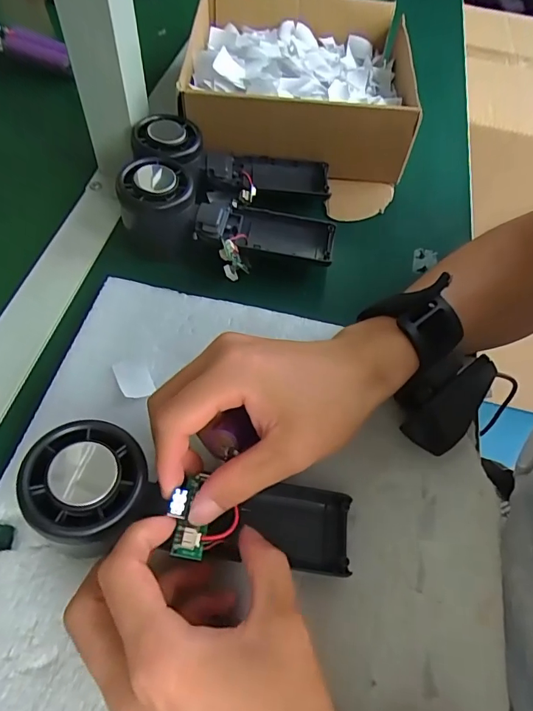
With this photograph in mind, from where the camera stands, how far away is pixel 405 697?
220 mm

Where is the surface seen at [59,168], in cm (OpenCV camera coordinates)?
(-27.7, -24.9, 61.7)

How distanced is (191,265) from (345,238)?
13.5cm

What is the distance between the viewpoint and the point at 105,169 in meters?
0.414

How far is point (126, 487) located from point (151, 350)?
4.60 inches

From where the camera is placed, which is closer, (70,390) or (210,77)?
(70,390)

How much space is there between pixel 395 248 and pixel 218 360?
0.260 metres

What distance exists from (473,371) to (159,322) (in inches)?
8.21

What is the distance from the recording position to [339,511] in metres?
0.255

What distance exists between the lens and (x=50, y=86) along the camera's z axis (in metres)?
0.517

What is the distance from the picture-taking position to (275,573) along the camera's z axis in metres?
0.199

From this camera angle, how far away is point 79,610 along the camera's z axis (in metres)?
0.194

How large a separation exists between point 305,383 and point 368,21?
53.5 centimetres

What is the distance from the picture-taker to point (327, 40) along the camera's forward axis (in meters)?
0.486

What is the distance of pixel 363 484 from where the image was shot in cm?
27.5

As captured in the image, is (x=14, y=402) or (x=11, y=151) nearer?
(x=14, y=402)

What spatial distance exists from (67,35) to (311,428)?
32.7 centimetres

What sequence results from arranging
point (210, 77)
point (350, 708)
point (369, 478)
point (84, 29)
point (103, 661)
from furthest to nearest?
point (210, 77)
point (84, 29)
point (369, 478)
point (350, 708)
point (103, 661)

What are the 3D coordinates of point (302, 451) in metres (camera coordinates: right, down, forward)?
(0.017, 0.045, 0.216)

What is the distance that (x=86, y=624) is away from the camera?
189 millimetres

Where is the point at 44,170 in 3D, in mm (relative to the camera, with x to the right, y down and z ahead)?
(-298, -248, 620)

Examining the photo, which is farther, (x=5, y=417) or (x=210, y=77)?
(x=210, y=77)

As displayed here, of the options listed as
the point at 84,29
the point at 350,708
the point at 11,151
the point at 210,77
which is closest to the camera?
the point at 350,708
